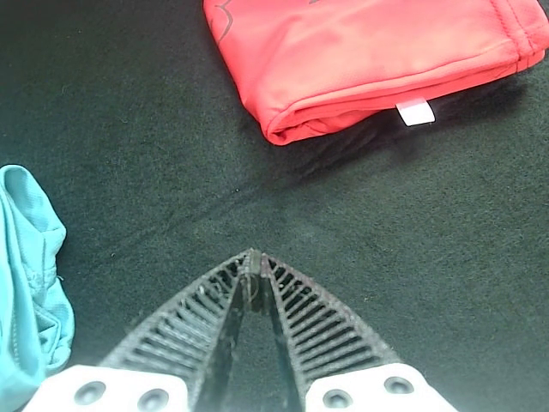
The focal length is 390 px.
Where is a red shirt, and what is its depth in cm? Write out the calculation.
Location: (360, 60)
Edges: (229, 72), (517, 72)
Span in pixels = 517 - 229 = 288 px
True span ≈ 14.9 cm
Distance from the camera = focal length × true span / span in pixels = 390 × 14.9 / 288 = 20.2 cm
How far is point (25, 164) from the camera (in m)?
0.24
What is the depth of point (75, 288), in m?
0.21
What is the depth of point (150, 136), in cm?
23.5
